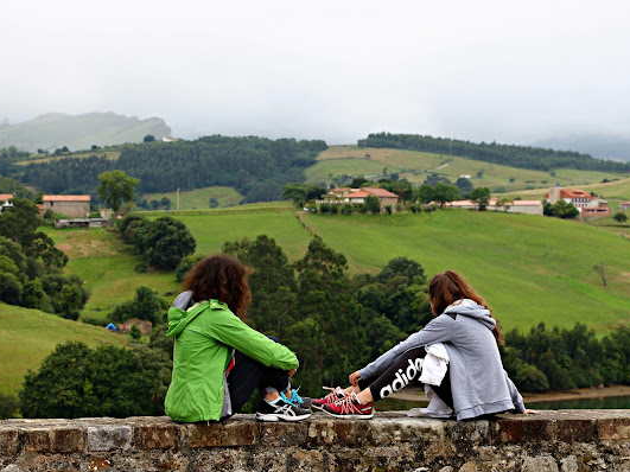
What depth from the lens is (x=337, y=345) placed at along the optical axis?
47320 mm

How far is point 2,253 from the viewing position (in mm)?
68308

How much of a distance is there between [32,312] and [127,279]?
21.8 meters

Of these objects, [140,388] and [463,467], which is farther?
[140,388]

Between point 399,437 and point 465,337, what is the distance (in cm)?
96

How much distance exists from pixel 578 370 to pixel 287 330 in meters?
28.9

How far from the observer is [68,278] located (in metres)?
71.4

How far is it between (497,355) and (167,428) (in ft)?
8.85

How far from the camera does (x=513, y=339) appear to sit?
58.2 metres

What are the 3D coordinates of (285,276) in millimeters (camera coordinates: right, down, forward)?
(-2303, 3195, 51316)

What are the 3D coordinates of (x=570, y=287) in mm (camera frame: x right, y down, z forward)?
(30836, 6251, 79275)

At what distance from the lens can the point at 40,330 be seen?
5257 centimetres

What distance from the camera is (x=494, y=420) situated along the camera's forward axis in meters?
5.26

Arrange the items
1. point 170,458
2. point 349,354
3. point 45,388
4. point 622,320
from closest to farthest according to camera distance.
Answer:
point 170,458 < point 45,388 < point 349,354 < point 622,320

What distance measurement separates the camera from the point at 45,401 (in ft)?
118

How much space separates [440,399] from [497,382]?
49 centimetres

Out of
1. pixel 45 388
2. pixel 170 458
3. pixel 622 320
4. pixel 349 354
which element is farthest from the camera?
pixel 622 320

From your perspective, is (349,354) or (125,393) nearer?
(125,393)

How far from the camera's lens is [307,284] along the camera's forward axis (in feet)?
164

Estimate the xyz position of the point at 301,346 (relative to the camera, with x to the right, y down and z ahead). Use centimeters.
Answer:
(-85, 727, 4310)

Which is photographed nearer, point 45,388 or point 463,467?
point 463,467

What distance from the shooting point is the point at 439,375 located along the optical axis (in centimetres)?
529

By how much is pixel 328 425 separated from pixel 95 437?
1781mm
